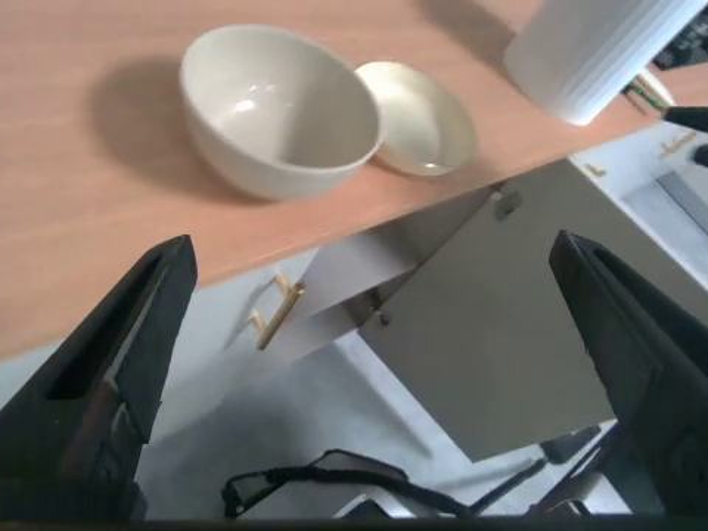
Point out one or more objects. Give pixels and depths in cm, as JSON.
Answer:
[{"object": "deep bowl", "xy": [283, 109], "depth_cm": 39.6}]

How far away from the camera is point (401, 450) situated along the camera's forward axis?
116.8 cm

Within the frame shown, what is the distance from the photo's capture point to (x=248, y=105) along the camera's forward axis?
37.9 centimetres

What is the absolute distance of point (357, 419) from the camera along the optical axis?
114.5 cm

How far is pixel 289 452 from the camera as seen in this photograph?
40.84 inches

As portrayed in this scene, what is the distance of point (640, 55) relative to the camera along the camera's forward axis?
0.568 m

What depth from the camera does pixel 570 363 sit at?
76.7cm

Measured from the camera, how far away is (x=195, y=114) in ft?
0.941

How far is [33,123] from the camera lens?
310mm

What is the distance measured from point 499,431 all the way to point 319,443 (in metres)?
0.392

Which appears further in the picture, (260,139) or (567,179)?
(567,179)

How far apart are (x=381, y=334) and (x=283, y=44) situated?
77.4 centimetres

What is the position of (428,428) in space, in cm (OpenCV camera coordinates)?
(19.1, 41.6, 122.8)

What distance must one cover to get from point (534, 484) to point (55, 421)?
141.1 centimetres

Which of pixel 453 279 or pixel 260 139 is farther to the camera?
pixel 453 279

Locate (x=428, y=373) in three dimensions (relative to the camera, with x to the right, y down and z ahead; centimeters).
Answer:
(15.8, 22.8, 101.5)

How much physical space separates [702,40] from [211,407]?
4.323ft

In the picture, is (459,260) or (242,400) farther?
(242,400)
